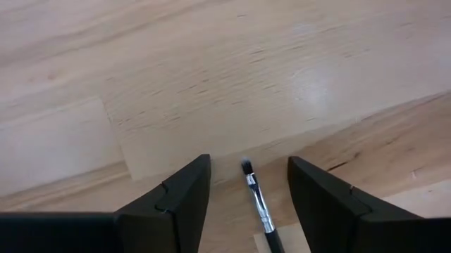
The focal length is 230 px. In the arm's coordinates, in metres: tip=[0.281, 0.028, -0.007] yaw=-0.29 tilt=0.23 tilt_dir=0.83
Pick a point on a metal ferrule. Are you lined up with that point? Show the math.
Metal ferrule: pixel (251, 179)
Spot straight below the gripper: (248, 168)
Gap right in the image ~ 0.000 m
Gap up in the image ~ -0.002 m
Image right, in the arm's axes = (cos(yaw), sin(yaw)) = (cos(-0.29), sin(-0.29)) = (0.958, -0.286)
Image up, in the arm's axes = (-sin(yaw), cos(yaw)) = (0.286, 0.958)
Move = gap right * image right + gap up * image up = 0.000 * (0.958, -0.286) + (-0.002) * (0.286, 0.958) = (-0.001, -0.002) m
Goal = tip + move = (0.281, 0.028) + (-0.001, -0.002) = (0.280, 0.026) m
Length of the move = sqrt((-0.001)**2 + (-0.002)**2) = 0.002 m
Lined up (within 0.02 m)? 0.002 < 0.02, so yes
